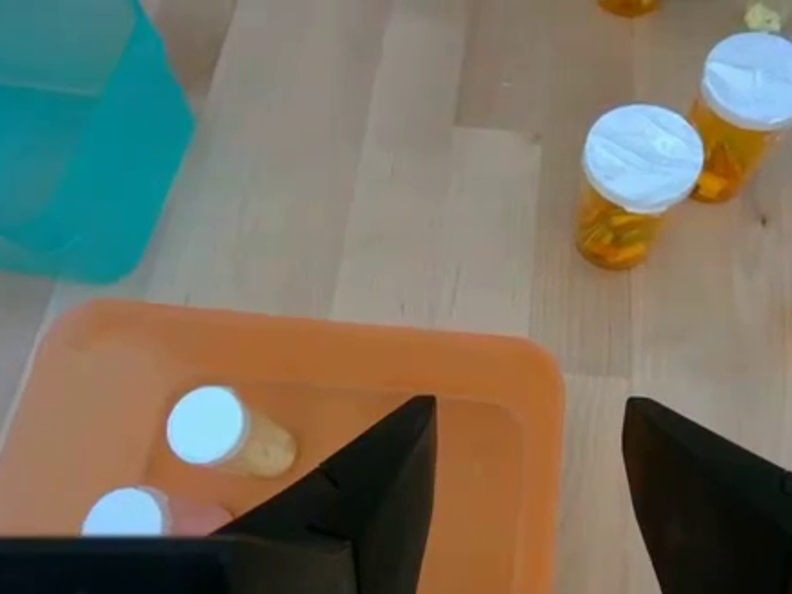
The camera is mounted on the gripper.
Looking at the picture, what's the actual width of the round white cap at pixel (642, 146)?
about 5 cm
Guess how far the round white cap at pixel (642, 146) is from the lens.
about 23 cm
